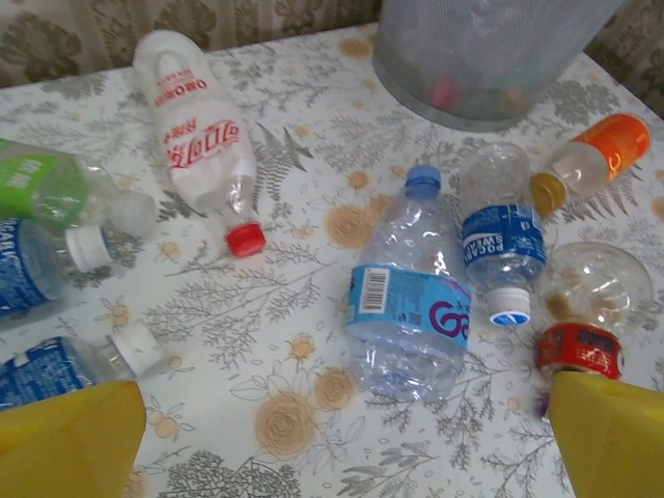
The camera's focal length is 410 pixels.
Is the arm lined up on the light blue label at [430, 303], give or take 5.1 cm? Reply YES or NO.
Answer: NO
How far ahead of the fingertips is the light blue label at [430, 303], measured along the gripper's pointing direction?
Answer: 16.9 cm
Tool tip moves 10 cm along its heading. Still short of the blue-labelled bottle at [409, 300] afterwards? Reply YES or NO.
Answer: YES
Which way must you shift to be aligned with the white bottle at [201, 129]: left or right?
Answer: left
To center the gripper on the blue-labelled bottle at [409, 300], go left or right?
Answer: right
In the approach direction, what's the distance between the fingertips and the white bottle at [201, 129]?
Answer: 27.6 cm
